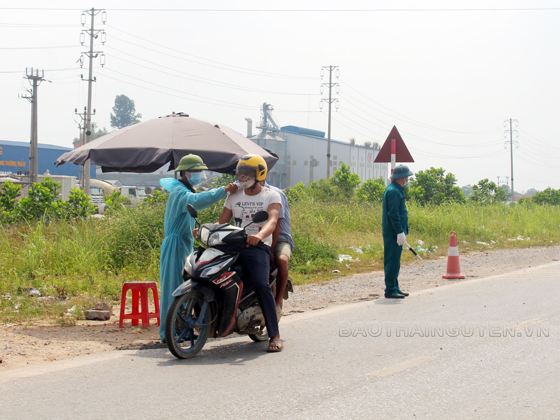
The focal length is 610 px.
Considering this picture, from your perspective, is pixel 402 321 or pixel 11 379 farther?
pixel 402 321

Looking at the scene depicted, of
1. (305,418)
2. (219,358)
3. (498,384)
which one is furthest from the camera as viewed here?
(219,358)

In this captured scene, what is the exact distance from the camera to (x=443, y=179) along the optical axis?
29.8 m

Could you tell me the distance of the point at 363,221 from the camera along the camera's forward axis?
1948 centimetres

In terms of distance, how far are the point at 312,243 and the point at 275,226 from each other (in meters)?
7.88

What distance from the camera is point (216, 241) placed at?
5662mm

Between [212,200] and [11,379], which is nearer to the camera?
[11,379]

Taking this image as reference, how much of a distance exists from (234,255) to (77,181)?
51874 mm

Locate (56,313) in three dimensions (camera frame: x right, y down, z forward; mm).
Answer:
(-2956, 1371, 8156)

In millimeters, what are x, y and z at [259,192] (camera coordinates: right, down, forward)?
(-205, -178, 6133)

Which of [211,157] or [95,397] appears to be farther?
[211,157]

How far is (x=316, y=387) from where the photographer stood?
4.76m

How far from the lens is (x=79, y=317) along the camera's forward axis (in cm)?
804

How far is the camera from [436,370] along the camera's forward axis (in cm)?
523

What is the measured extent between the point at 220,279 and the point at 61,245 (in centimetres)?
682

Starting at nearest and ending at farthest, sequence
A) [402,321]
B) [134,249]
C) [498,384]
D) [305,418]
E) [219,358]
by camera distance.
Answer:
[305,418] < [498,384] < [219,358] < [402,321] < [134,249]

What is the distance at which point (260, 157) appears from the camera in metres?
6.09

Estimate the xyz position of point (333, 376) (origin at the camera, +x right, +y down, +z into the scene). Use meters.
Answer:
(0.44, 1.38, 5.08)

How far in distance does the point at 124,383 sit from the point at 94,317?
127 inches

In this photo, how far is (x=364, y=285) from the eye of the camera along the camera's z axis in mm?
11087

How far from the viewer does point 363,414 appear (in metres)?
4.12

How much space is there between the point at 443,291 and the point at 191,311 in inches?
221

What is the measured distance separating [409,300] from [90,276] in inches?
209
